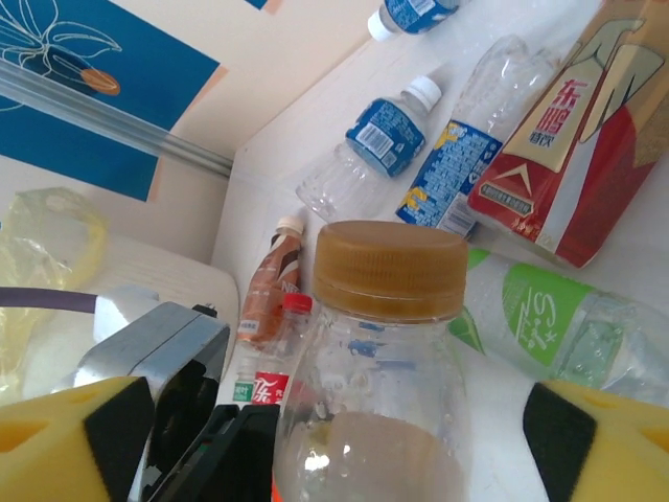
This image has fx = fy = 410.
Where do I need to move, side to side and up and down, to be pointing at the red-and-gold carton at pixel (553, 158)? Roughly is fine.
right 11 cm, up 2 cm
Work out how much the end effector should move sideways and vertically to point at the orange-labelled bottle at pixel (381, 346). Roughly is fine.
right 1 cm, up 0 cm
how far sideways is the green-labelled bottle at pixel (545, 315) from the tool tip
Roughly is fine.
right 10 cm
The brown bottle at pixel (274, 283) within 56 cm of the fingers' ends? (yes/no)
yes
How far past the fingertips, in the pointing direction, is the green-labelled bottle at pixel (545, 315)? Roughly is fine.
9 cm
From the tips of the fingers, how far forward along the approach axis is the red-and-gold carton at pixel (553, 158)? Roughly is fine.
14 cm
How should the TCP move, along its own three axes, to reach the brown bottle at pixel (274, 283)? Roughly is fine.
left 7 cm, down 17 cm, forward 32 cm
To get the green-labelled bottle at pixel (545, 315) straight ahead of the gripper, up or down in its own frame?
down
